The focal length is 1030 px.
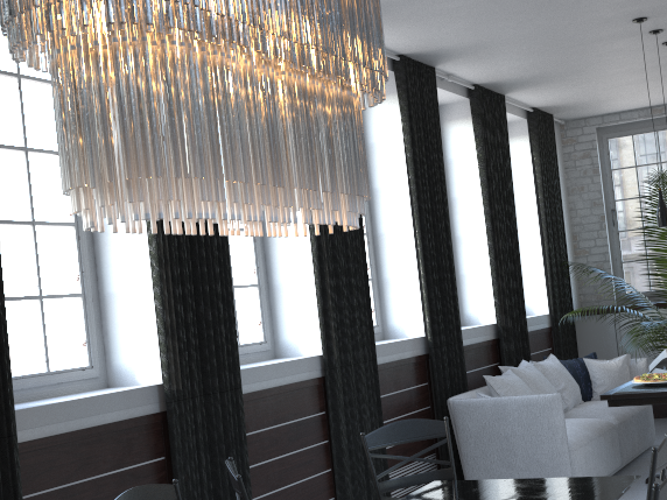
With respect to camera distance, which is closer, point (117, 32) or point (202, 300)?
point (117, 32)

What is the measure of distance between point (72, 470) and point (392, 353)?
124 inches

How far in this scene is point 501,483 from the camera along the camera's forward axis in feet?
13.7

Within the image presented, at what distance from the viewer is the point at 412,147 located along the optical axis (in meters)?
7.67

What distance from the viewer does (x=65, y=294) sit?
4953 millimetres

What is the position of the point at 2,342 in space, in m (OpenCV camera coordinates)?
(-1.27, 0.36, 4.03)

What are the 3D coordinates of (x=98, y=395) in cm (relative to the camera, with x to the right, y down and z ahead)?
(-103, 64, 457)

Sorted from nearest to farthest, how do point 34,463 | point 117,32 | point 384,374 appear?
point 117,32 < point 34,463 < point 384,374

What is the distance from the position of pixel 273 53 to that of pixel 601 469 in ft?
18.6

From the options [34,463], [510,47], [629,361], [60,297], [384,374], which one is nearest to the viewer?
[34,463]

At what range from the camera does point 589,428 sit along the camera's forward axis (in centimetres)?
741

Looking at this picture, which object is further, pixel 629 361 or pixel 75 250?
pixel 629 361

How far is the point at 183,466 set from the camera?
4.93m

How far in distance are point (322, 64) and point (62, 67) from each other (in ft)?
2.32

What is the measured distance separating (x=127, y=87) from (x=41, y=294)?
9.83 feet

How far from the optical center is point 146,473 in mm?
4775

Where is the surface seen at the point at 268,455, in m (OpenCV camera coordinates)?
(-0.35, 1.13, 5.67)

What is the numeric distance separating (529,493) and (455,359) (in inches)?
158

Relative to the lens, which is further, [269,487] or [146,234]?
[269,487]

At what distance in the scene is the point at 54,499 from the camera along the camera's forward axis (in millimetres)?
4266

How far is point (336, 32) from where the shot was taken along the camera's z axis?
2.58 meters

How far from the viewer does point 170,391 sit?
4.88 metres

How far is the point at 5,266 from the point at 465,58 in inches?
175
